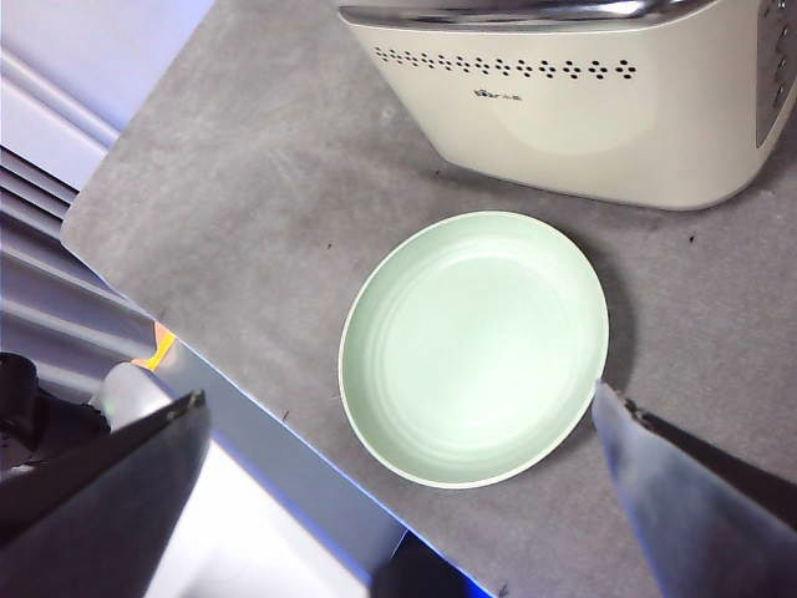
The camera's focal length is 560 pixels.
Q1. Could you estimate how far the toaster is from the fingertips of the gripper?
A1. 224mm.

Q2. How far is the plate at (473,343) beyond where the jaws currently end, along the gripper axis?
A2. 244mm.

Q3. The plate, relative to the gripper: left side or right side?
A3. Right.

